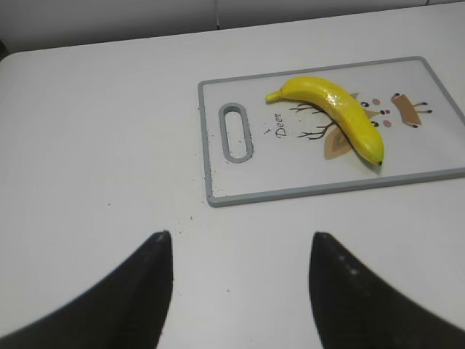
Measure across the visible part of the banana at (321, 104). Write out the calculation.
Physical size ≈ 15.9 cm
Opposite edges: (285, 83), (382, 140)
Apparent size = √((382 − 285)² + (140 − 83)²) = 113 px
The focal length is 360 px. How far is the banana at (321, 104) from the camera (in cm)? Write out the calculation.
Distance = focal length × physical size ÷ apparent size = 360 × 15.9 ÷ 113 = 50.7 cm
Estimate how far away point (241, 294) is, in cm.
37.4
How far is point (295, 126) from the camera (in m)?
0.50
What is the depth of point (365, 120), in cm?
45.5
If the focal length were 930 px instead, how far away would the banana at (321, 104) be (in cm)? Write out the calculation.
Distance = focal length × physical size ÷ apparent size = 930 × 15.9 ÷ 113 = 130.9 cm
